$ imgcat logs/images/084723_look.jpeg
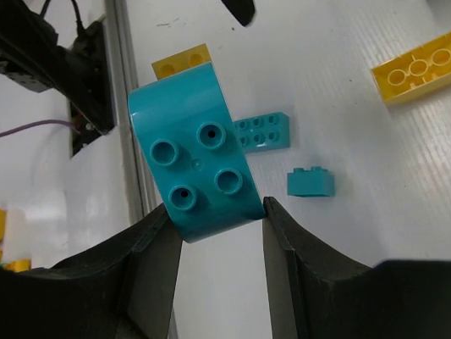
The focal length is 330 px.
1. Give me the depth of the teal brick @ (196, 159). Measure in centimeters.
10.9
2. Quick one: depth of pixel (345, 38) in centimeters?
30.1
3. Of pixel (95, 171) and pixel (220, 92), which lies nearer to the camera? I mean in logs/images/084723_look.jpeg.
pixel (220, 92)
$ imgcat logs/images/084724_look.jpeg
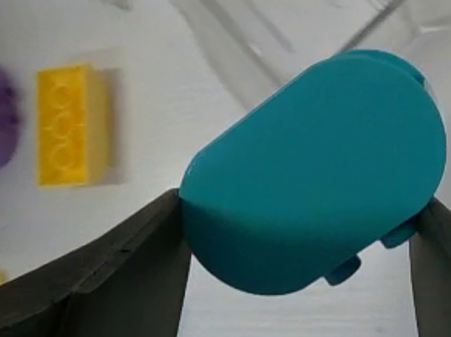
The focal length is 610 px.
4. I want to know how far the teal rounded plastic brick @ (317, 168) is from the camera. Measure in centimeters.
12.8
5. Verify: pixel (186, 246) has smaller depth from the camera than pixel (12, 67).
Yes.
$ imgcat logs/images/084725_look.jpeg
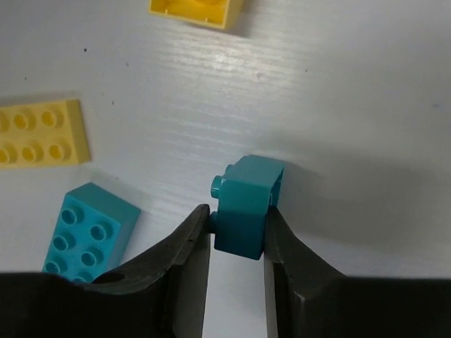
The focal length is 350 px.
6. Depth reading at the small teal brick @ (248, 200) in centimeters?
13.1
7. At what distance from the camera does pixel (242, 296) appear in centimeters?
18.1
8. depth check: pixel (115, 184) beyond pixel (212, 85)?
Yes.
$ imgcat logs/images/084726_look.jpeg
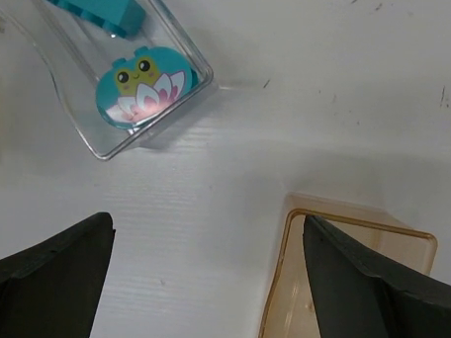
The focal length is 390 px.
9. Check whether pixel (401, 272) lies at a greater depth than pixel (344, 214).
No.
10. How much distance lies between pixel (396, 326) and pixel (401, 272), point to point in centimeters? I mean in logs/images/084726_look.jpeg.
2.2
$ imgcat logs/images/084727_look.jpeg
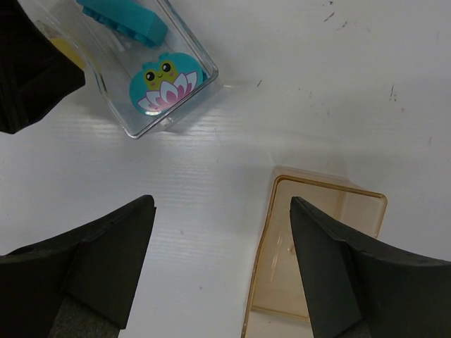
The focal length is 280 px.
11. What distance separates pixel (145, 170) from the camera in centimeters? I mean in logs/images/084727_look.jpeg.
26.8
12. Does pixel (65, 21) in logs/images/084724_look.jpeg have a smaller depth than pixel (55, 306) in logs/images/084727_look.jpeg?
No.
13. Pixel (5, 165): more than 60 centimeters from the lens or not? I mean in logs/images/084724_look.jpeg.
No.
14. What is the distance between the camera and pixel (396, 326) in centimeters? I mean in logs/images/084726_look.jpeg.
7.0
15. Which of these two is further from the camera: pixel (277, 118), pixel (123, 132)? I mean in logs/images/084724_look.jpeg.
pixel (123, 132)
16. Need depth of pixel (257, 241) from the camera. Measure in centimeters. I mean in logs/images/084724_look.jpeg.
13.4
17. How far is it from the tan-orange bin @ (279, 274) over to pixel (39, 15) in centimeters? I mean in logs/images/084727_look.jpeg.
33.5
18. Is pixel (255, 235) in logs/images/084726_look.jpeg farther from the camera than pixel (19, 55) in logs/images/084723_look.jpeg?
Yes.
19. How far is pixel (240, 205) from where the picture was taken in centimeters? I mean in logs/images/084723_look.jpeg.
11.5
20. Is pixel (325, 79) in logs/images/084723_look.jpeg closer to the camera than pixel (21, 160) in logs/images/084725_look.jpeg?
No.
